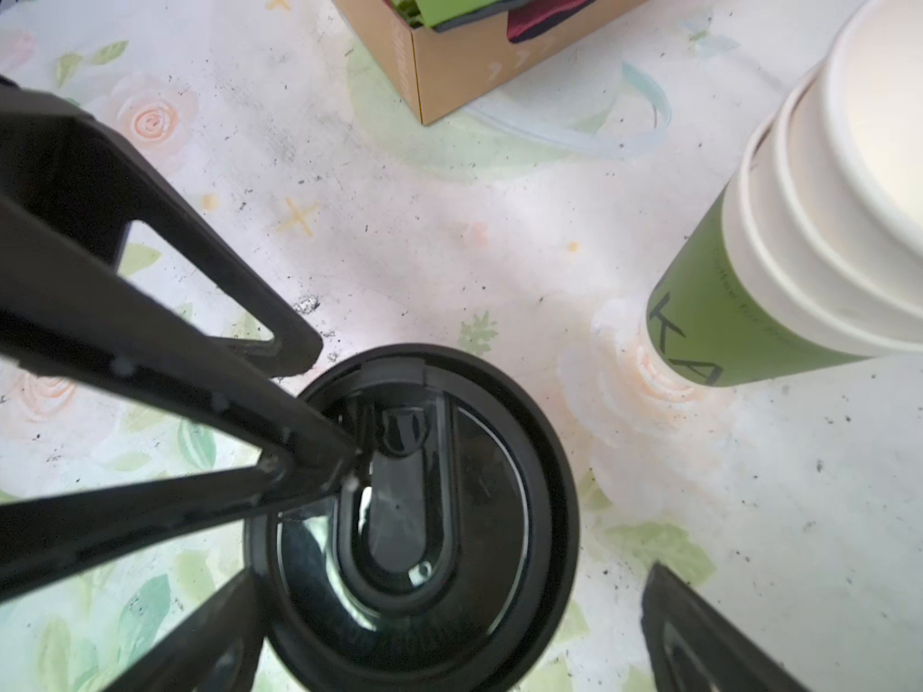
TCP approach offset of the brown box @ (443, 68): 0.23 meters.
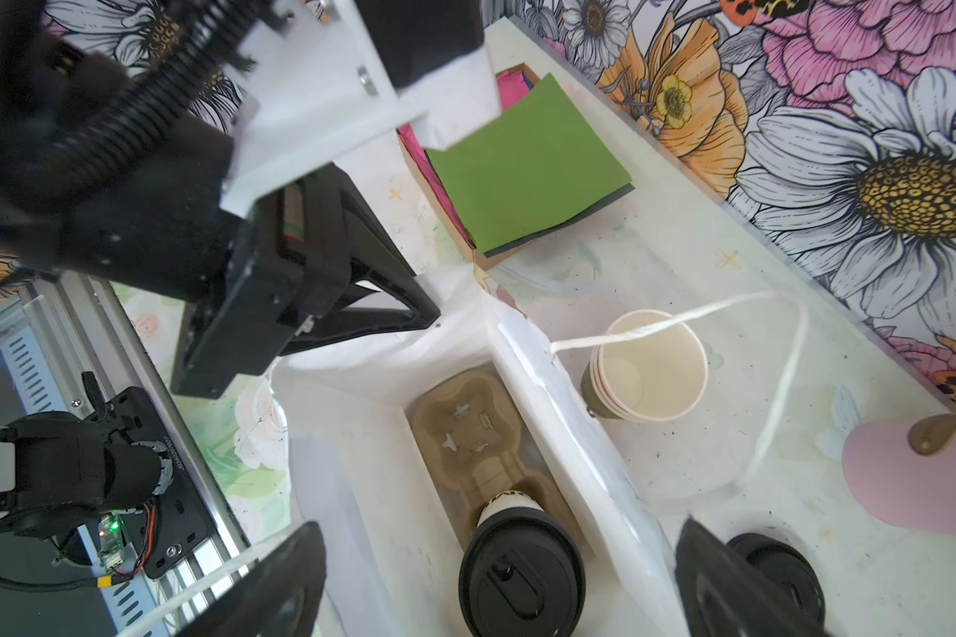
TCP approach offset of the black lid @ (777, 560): 0.15 meters.
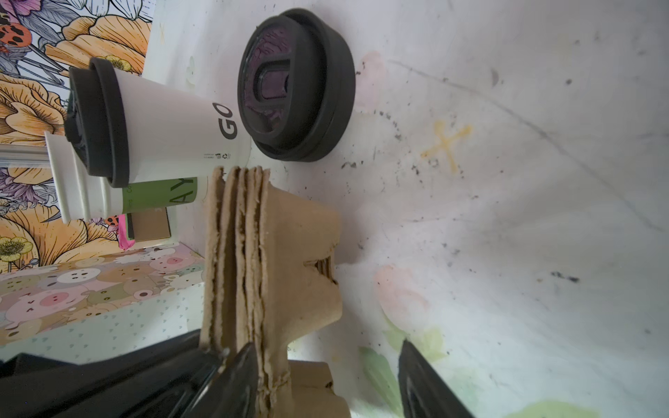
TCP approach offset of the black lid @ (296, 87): 0.09 meters.
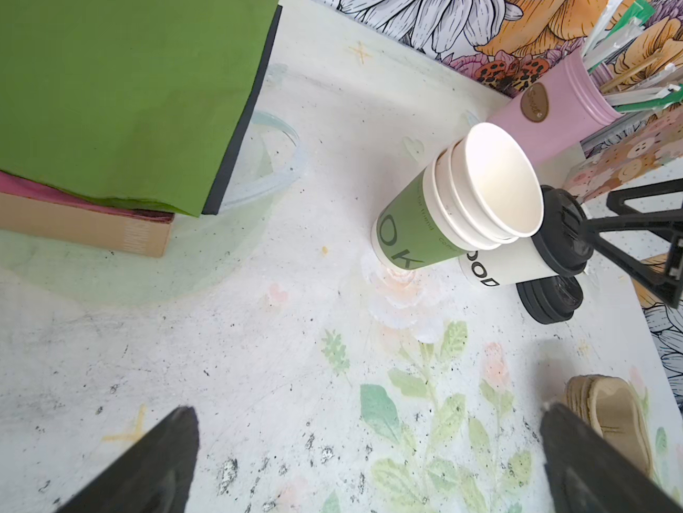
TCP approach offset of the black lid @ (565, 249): 0.22 meters.
